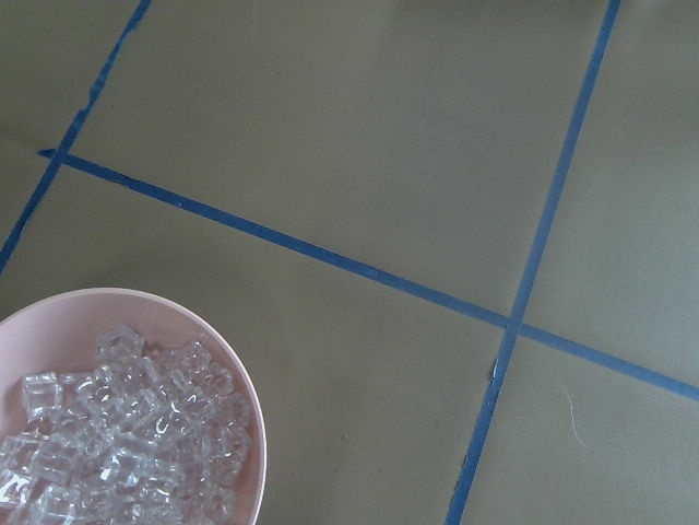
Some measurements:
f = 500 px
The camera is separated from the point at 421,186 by 42.5 centimeters.
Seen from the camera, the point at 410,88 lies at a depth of 44.5 centimeters.
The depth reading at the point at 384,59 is 45.1 centimeters.
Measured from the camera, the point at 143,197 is 42.0 centimeters away.
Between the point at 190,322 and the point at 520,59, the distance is 36.1 centimeters.
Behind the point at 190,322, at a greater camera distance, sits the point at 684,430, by 6.8 centimeters.
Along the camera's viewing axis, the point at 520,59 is 45.3 centimeters out.
